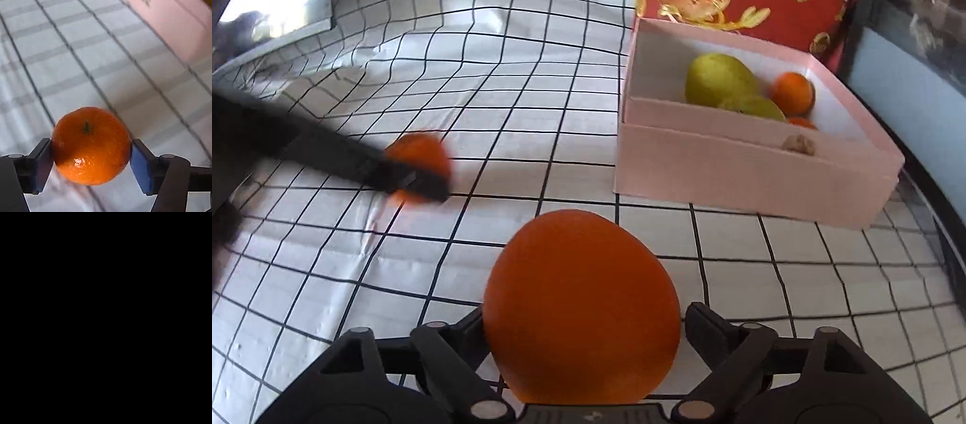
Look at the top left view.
The span of the small mandarin seen at column 90, row 145 from edge to edge is 4.2 centimetres.
